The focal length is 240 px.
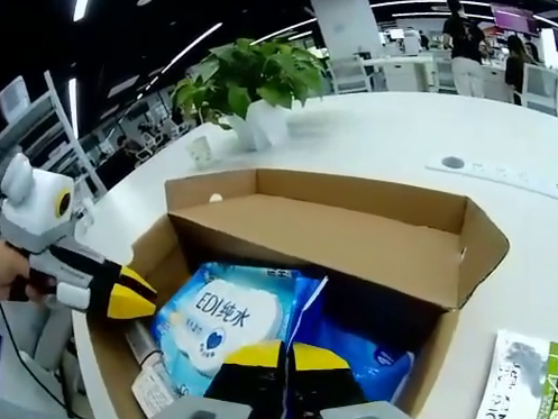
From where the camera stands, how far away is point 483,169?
10.56 inches

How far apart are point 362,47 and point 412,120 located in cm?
506.9

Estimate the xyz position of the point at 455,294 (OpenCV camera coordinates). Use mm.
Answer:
(87, 40, 88)

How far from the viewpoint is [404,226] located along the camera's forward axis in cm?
21.4

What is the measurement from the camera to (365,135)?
486 millimetres

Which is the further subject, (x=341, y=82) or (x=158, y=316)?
(x=341, y=82)

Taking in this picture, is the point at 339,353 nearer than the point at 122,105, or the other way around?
the point at 339,353

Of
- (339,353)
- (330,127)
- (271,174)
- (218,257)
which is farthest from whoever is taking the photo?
(330,127)

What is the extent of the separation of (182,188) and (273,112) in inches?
14.82

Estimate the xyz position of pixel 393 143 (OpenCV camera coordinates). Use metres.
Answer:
(0.224, -0.135, 0.420)

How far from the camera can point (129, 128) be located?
4880mm

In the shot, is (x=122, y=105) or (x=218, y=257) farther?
(x=122, y=105)

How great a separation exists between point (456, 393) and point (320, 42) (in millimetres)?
6082

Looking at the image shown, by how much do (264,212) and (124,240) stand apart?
1.445 ft

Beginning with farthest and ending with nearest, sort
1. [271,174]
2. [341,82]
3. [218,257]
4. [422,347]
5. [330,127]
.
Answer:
[341,82] > [330,127] > [271,174] > [218,257] > [422,347]

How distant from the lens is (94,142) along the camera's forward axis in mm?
4404

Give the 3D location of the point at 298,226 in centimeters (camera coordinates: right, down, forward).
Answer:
(1.6, 1.5, 20.3)

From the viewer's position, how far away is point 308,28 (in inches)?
175.05

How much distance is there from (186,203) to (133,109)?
627.4cm

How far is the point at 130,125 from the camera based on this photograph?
487.7 centimetres

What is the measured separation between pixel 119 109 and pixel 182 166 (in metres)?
5.764

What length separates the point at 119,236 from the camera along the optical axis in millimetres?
526

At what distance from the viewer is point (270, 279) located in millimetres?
155
